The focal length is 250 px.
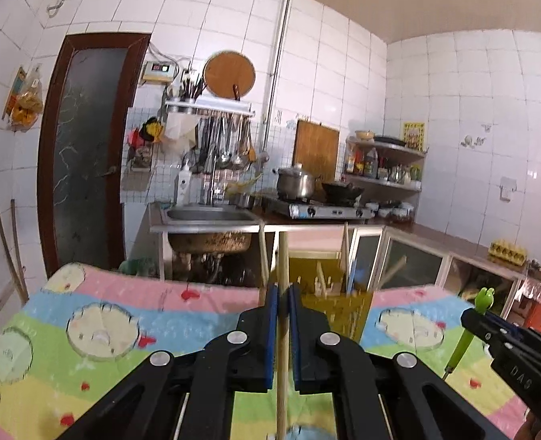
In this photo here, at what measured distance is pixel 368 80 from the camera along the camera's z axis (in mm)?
2050

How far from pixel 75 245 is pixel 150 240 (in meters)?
0.550

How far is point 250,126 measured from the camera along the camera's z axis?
1618mm

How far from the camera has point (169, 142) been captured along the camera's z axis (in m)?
1.284

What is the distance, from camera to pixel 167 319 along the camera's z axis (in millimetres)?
383

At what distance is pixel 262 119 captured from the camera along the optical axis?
64.93 inches

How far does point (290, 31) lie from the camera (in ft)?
5.118

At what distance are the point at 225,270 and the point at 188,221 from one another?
0.594 metres

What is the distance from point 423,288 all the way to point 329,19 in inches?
92.03

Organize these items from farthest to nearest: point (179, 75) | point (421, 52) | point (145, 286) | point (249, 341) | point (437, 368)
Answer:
point (421, 52), point (179, 75), point (145, 286), point (437, 368), point (249, 341)

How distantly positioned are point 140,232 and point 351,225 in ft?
4.441

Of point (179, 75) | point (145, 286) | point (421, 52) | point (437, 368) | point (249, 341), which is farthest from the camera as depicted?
point (421, 52)

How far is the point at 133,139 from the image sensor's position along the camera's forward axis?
1.251 meters

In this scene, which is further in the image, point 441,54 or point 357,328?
point 441,54

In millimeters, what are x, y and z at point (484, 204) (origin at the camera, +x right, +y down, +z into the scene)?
(1653, -140, 1385)

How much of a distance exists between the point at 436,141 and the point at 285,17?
5.458ft

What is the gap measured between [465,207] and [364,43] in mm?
1862

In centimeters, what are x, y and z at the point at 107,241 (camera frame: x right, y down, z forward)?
(-106.2, 12.8, 135.1)

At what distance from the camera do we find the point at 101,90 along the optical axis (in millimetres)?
1106

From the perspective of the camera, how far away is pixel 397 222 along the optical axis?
6.081 feet

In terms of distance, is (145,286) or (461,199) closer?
(145,286)

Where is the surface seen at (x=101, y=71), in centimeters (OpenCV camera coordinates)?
(-107.0, -93.7, 106.5)

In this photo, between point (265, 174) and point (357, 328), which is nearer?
point (357, 328)
